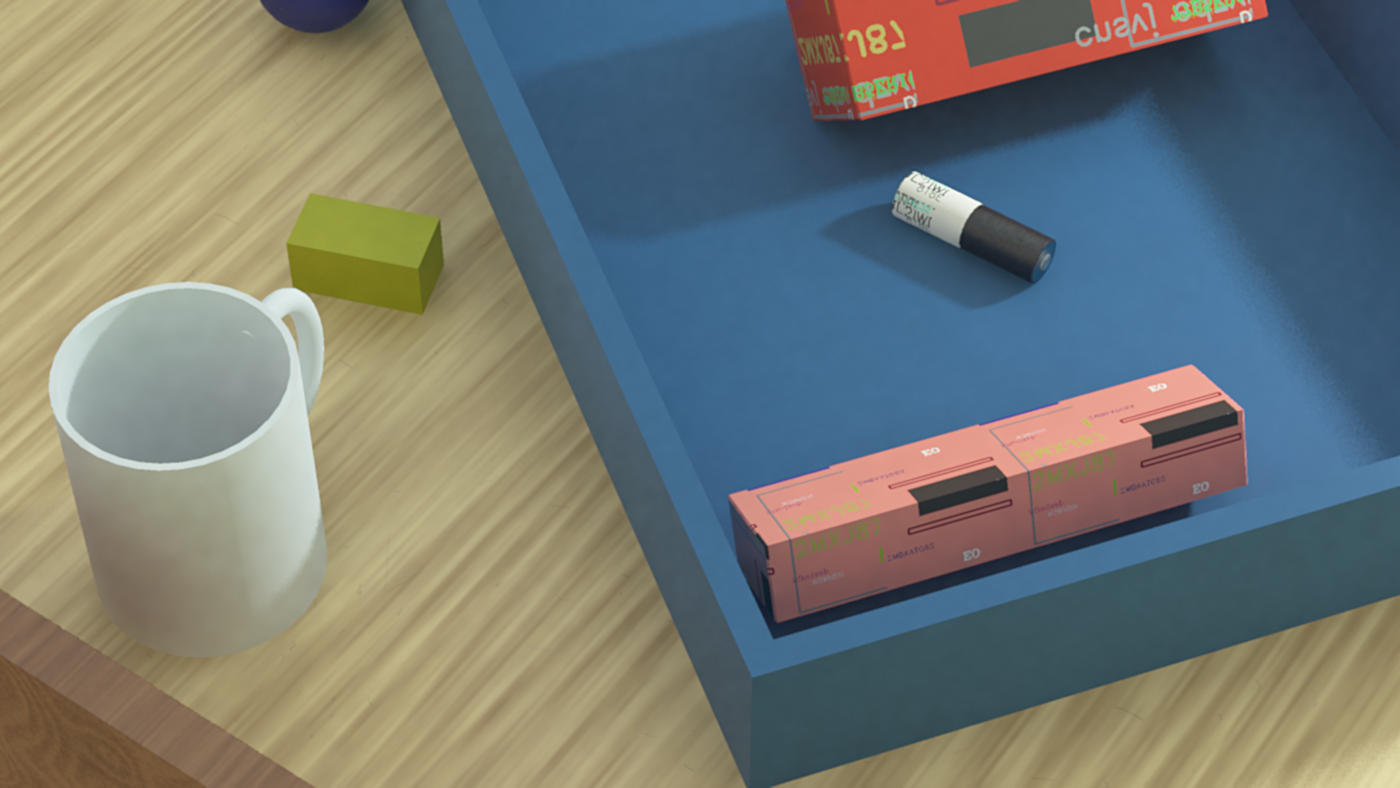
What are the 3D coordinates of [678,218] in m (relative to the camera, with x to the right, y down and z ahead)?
(-0.009, -0.076, 1.321)

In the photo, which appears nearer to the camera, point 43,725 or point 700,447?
point 43,725

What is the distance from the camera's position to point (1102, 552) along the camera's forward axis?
1.112 meters

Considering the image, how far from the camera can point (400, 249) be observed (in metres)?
1.273

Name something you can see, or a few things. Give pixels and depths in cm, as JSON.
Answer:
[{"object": "mug", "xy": [213, 516], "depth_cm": 111.0}, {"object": "block", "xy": [365, 253], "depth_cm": 127.1}]

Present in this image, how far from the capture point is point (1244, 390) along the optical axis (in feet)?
4.127

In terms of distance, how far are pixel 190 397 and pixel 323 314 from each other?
4.39 inches

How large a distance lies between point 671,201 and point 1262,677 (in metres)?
0.339

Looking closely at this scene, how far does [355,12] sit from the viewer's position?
1381 mm

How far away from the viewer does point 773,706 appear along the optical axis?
3.591 feet

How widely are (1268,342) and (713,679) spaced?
29.8cm

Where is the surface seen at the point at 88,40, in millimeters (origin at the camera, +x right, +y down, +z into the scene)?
(-281, -162, 1397)

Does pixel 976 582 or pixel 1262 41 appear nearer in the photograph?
pixel 976 582

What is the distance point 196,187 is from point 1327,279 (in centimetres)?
49.2

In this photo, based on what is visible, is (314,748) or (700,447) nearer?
(314,748)

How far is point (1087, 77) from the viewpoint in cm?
137.9

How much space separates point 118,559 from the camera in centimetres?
113.7

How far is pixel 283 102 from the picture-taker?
1.371m
